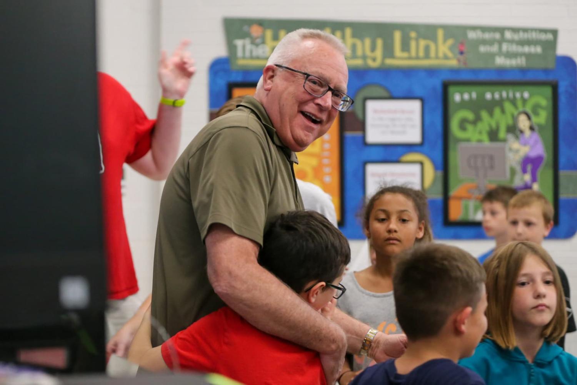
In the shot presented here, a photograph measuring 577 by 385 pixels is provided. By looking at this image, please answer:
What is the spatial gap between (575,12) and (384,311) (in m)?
3.25

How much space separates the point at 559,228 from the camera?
4441mm

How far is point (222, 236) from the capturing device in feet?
4.29

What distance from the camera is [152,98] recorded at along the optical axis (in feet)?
14.1

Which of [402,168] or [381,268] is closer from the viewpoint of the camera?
[381,268]

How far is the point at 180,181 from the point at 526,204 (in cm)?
264

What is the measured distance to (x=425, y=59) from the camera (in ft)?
14.6

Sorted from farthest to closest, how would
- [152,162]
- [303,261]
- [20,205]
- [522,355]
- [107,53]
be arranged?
[107,53], [152,162], [522,355], [303,261], [20,205]

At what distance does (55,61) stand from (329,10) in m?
4.22

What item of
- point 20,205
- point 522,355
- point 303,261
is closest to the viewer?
point 20,205

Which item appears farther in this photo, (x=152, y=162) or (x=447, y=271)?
(x=152, y=162)

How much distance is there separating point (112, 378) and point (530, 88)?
14.7 feet

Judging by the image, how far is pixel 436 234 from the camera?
4.42 metres

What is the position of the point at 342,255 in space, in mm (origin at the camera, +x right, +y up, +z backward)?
(128, -148, -1524)

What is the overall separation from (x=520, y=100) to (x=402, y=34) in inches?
37.0

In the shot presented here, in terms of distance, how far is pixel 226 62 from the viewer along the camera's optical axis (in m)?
4.43

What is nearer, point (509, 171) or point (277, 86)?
point (277, 86)

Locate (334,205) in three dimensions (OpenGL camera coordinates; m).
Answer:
(0.31, -0.08, -4.36)

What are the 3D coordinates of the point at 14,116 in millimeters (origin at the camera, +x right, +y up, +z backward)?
(-190, 53, -446)

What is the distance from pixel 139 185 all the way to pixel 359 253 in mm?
1486

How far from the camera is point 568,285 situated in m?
3.12

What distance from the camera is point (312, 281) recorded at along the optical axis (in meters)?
1.48

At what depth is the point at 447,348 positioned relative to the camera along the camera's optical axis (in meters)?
1.49
